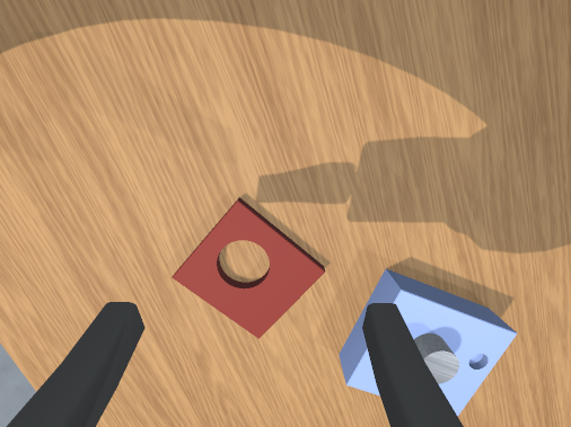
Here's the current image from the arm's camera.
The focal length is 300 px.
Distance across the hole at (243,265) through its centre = 1.2 inches
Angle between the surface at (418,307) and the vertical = 90°
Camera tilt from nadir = 16°
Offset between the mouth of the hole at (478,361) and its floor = 0.2 inches
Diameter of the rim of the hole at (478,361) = 0.5 inches
